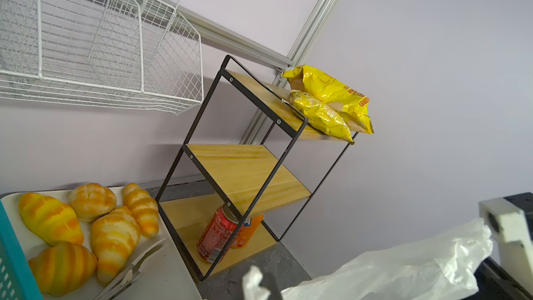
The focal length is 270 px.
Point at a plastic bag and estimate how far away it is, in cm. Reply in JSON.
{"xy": [307, 77], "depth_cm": 57.2}
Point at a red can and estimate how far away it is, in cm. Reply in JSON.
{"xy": [223, 224], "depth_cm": 53.5}
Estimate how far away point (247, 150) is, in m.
0.72
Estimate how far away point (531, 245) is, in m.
0.24
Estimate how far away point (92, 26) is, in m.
0.42
